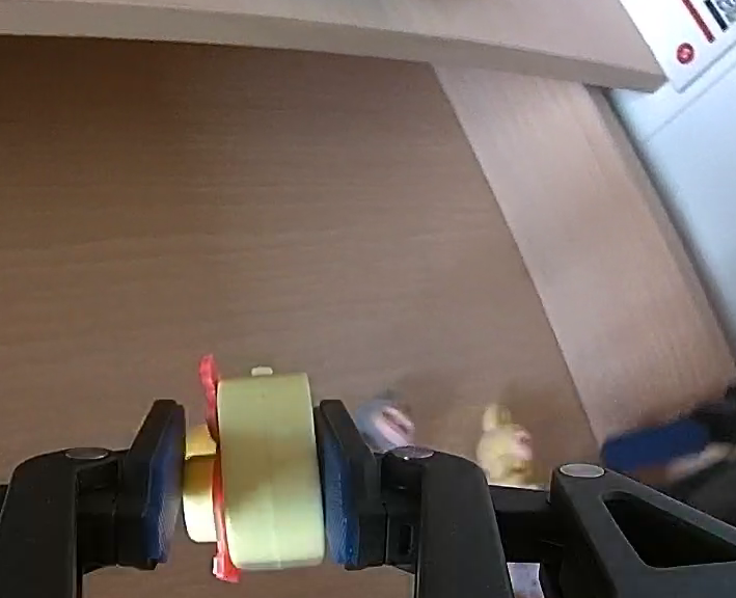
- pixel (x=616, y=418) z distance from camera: 41.5 centimeters
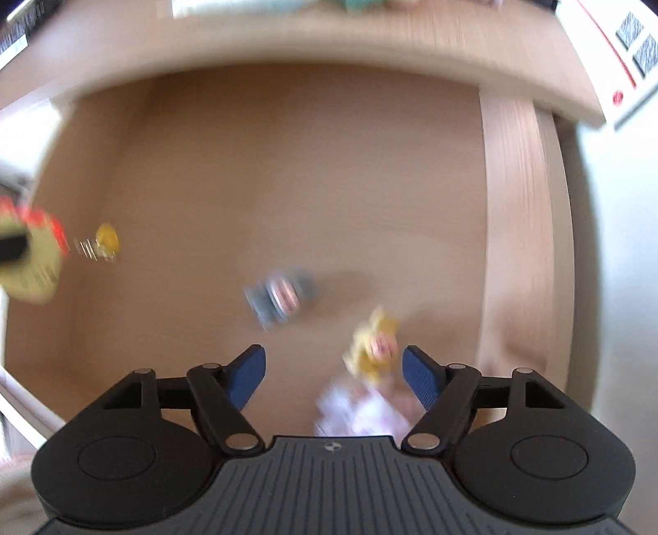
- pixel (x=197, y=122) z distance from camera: 28.0 centimeters
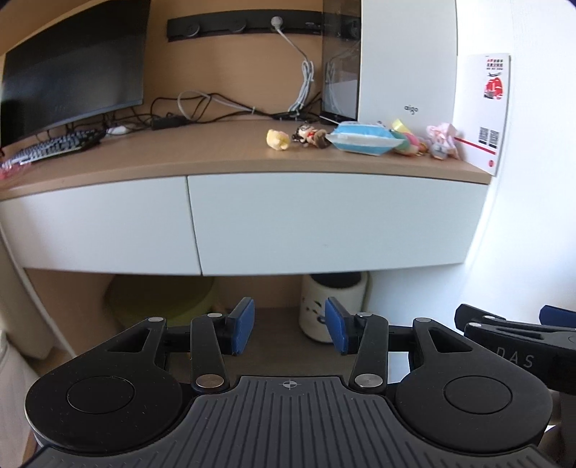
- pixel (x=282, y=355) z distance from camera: 97.6 centimeters
